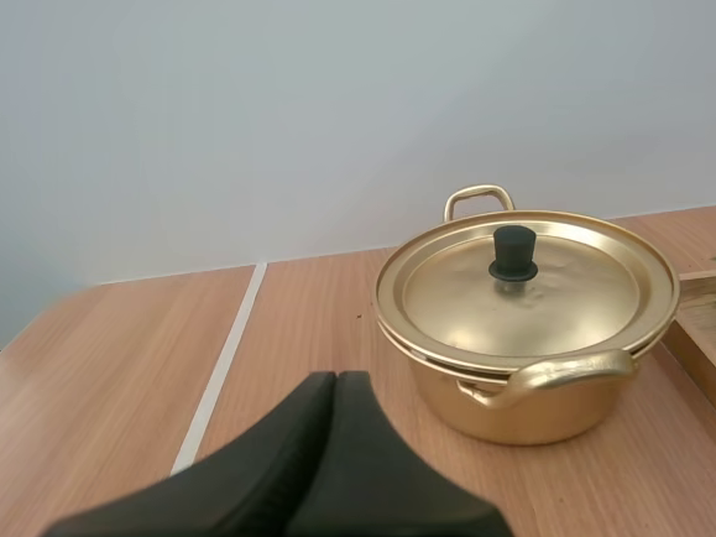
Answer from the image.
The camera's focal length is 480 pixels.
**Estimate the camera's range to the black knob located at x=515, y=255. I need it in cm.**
Somewhere near 26.8 centimetres.

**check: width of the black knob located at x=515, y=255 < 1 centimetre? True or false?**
False.

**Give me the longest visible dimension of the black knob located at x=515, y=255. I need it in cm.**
About 3.3 centimetres.

